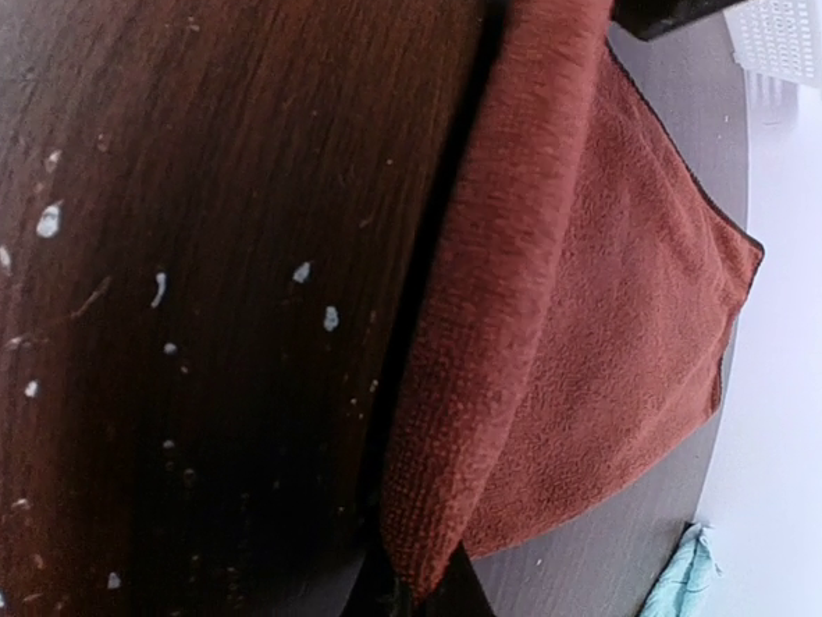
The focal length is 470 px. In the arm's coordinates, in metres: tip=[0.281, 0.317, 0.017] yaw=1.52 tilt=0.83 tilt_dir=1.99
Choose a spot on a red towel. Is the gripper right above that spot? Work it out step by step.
Red towel: at (590, 282)
Going straight down, the gripper lands at: (398, 522)
Gap right in the picture ≈ 0.072 m
Gap up in the picture ≈ 0.050 m
Picture right, in the arm's axes = (cos(yaw), sin(yaw)) = (cos(1.52), sin(1.52)) = (0.051, 0.999)
Picture up, in the arm's axes = (-sin(yaw), cos(yaw)) = (-0.999, 0.051)
Move = gap right × picture right + gap up × picture up = 0.072 × (0.051, 0.999) + 0.050 × (-0.999, 0.051) = (-0.046, 0.074) m
Target = tip + move = (0.281, 0.317) + (-0.046, 0.074) = (0.235, 0.391) m
Length of the move = √((-0.046)² + 0.074²) = 0.087 m
Lined up (within 0.02 m)? 0.087 ≥ 0.02, so no
